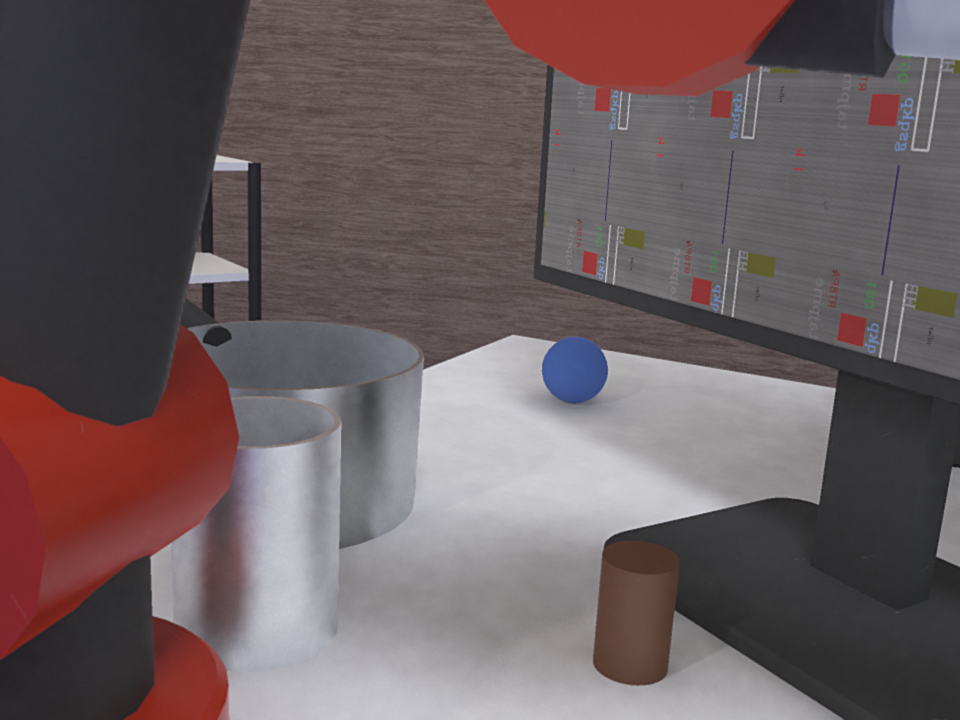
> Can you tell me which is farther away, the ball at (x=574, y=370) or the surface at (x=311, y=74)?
the surface at (x=311, y=74)
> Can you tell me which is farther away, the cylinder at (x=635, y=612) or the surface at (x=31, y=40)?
the cylinder at (x=635, y=612)
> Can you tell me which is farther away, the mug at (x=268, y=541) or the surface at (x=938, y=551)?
the surface at (x=938, y=551)
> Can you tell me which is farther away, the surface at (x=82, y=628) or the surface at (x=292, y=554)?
the surface at (x=292, y=554)
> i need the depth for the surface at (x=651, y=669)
roughly 17.3 inches
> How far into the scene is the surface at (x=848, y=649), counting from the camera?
roughly 18.1 inches
